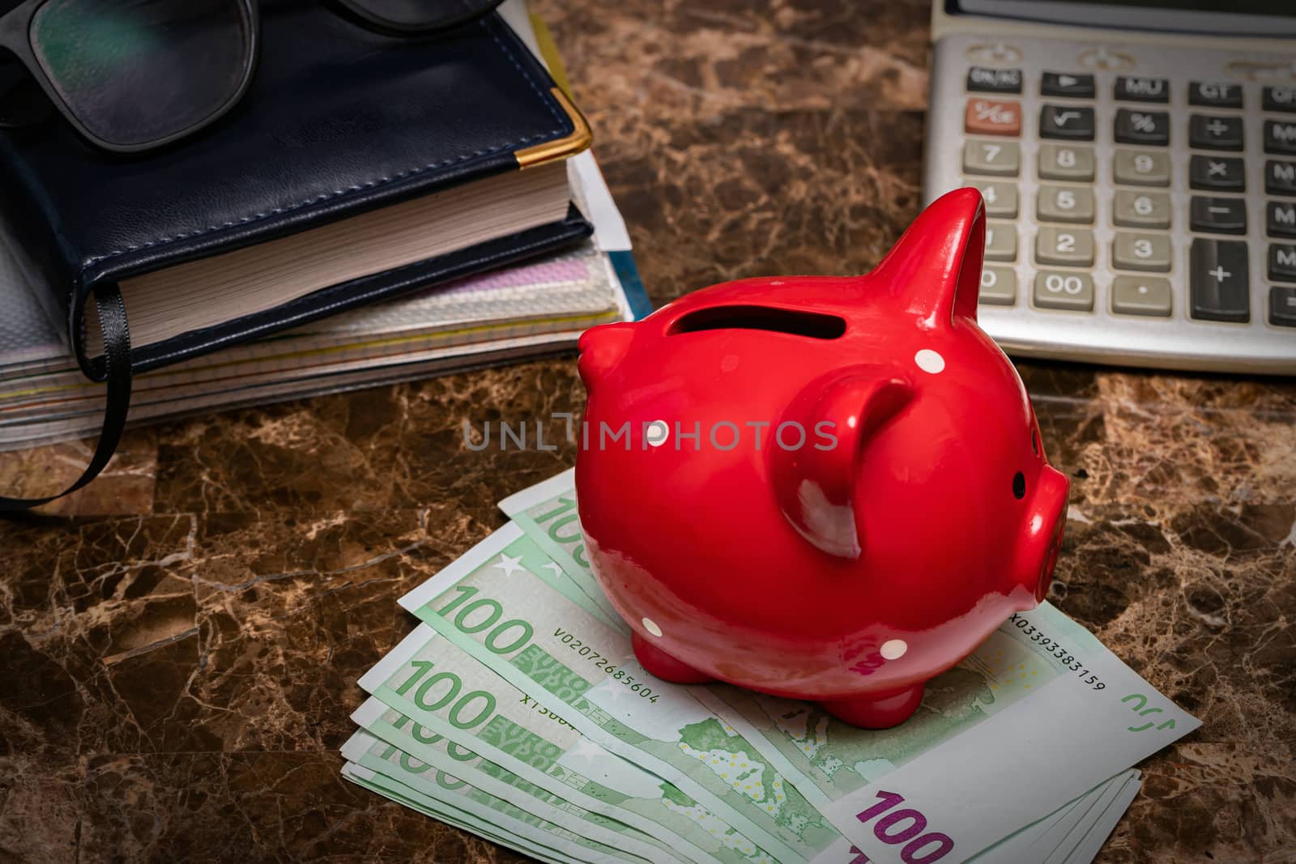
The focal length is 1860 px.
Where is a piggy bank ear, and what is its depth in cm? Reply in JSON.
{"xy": [833, 453], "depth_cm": 30.2}
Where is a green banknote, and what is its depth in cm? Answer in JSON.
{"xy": [559, 534], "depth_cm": 40.4}
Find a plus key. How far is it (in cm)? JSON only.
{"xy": [1220, 280], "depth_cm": 43.8}
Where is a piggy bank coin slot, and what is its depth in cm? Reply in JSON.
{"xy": [761, 321], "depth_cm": 34.5}
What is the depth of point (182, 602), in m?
0.394
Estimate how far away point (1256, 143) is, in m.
0.460
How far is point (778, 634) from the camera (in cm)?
32.8
